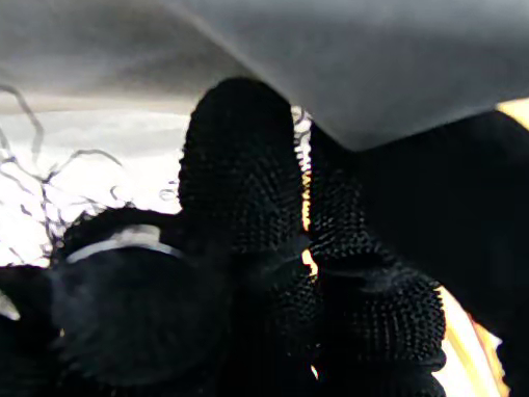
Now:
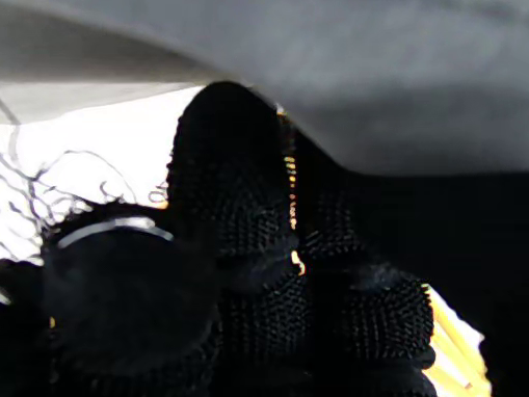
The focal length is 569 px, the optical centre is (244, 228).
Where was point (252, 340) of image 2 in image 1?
moved
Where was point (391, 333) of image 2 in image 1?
on the gripper
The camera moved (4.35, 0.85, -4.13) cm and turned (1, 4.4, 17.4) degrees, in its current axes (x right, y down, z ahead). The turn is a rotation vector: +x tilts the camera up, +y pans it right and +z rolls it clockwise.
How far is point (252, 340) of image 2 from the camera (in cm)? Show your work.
Same point in image 1: it moved, so can't triangulate
Depth by eye ~ 9.0 cm
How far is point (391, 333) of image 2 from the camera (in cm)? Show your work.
Same point in image 1: it moves with the camera, so can't triangulate
Depth by eye ~ 10.3 cm
